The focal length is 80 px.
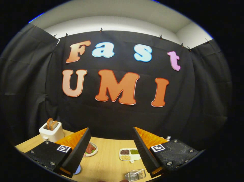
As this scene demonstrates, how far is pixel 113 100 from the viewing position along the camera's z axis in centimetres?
74.8

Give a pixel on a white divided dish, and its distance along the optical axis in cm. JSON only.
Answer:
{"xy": [128, 154], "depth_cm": 39.8}

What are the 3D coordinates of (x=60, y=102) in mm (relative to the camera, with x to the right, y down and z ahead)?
(-725, 152, 783)

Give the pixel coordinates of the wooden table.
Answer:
(106, 161)

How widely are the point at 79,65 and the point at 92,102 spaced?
467 millimetres

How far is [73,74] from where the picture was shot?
755 mm

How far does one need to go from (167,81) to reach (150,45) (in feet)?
1.491

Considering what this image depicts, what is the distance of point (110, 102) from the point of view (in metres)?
0.750

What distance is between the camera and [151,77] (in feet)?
2.387

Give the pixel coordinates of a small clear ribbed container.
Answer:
[136,174]

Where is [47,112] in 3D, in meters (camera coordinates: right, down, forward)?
(-0.933, 0.311, 0.707)

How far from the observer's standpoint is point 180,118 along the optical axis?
28.54 inches

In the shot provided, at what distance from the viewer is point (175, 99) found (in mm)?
723

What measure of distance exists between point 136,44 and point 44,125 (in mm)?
1113

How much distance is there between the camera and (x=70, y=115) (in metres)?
0.777

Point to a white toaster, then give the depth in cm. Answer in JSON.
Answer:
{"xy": [50, 131], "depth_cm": 29.2}

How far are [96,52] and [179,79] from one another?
0.909 meters

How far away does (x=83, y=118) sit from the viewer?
0.767 meters
